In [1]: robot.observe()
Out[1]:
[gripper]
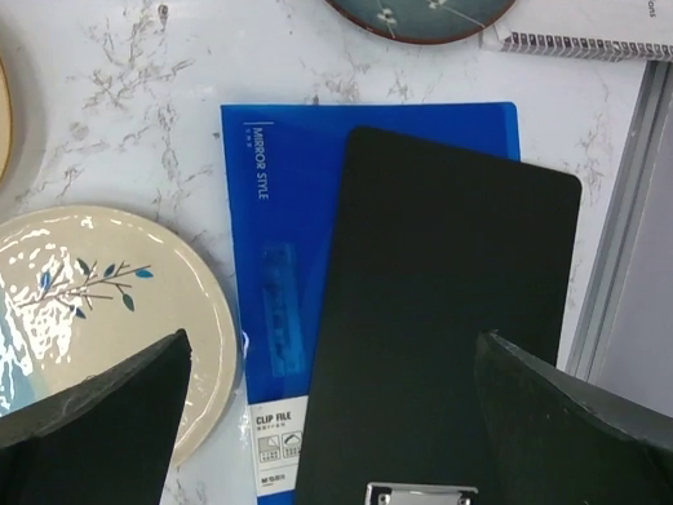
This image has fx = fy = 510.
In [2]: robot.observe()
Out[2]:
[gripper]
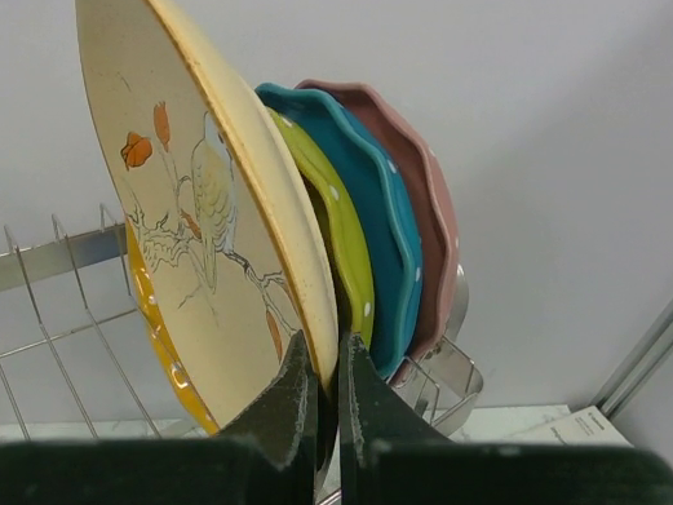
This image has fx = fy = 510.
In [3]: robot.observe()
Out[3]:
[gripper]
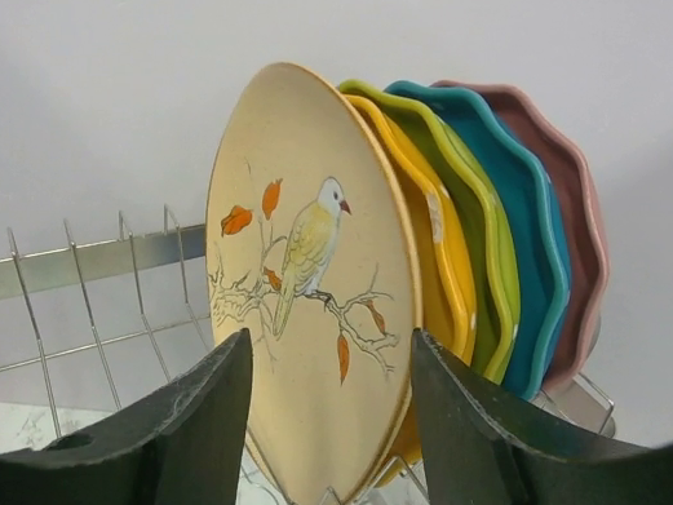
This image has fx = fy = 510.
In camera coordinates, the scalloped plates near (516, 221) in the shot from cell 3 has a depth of 21.6 cm.
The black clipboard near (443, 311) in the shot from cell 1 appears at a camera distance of 41.0 cm.
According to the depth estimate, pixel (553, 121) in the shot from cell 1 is 44.2 cm from the camera.
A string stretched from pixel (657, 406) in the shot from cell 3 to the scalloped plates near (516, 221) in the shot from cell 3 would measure 57.8 cm.
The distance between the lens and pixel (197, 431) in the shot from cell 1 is 36.9 cm.
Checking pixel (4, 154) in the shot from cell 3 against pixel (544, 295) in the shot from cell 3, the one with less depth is pixel (544, 295) in the shot from cell 3.
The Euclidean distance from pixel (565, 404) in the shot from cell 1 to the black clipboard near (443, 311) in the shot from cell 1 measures 32.4 cm.
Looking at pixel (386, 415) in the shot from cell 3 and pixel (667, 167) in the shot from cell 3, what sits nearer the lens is pixel (386, 415) in the shot from cell 3.
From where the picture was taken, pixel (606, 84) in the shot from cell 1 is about 45.3 cm away.
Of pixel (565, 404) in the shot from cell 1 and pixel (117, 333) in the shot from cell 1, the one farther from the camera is pixel (117, 333) in the shot from cell 1.
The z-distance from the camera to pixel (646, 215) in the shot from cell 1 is 49.2 cm.
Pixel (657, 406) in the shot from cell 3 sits 63.5 cm from the camera.
